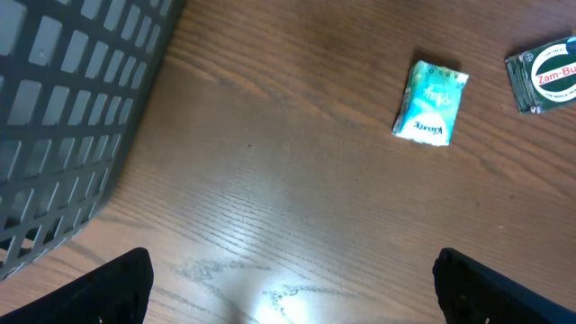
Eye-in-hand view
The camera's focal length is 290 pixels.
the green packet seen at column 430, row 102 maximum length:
8cm
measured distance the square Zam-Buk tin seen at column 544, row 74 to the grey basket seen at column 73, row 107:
41cm
